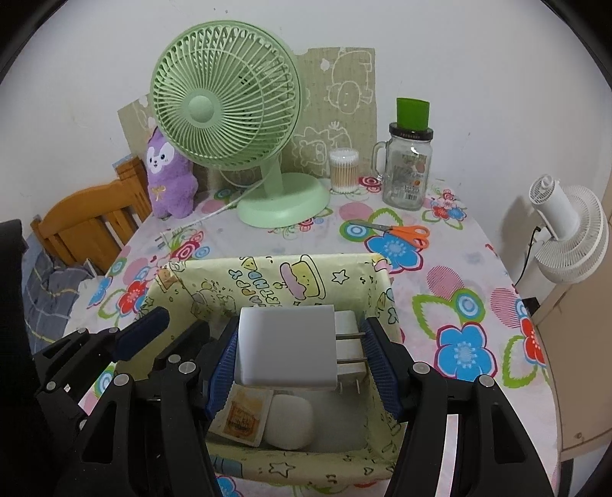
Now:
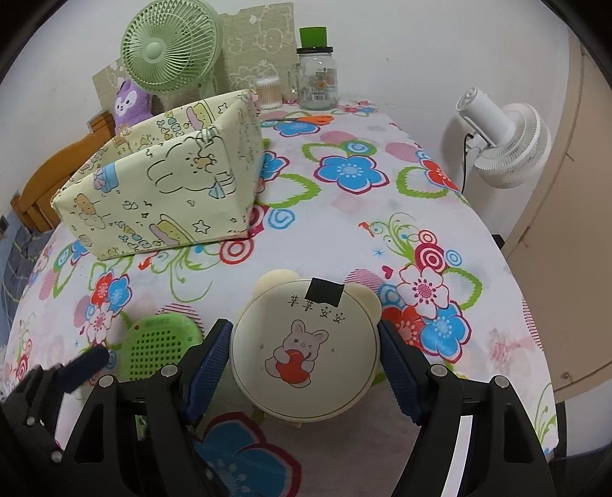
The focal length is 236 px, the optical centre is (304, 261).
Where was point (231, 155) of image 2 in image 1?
hidden
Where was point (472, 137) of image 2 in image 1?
[540, 230]
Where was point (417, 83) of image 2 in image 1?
[493, 162]
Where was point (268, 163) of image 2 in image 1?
hidden
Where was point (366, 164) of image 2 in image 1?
[479, 341]
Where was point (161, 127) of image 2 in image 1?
[237, 279]
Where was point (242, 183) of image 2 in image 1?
hidden
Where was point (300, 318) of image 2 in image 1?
out of view
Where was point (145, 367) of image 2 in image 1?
out of view
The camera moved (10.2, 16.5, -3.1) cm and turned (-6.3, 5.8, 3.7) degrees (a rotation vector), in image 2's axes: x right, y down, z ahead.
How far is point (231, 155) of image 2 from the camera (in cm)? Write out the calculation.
Match in image 1: hidden, so can't triangulate
Estimated depth ≈ 14.1 cm
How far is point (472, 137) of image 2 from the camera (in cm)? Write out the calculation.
Match in image 1: (540, 230)
Lens distortion: too large to triangulate
Estimated depth ≈ 42.8 cm
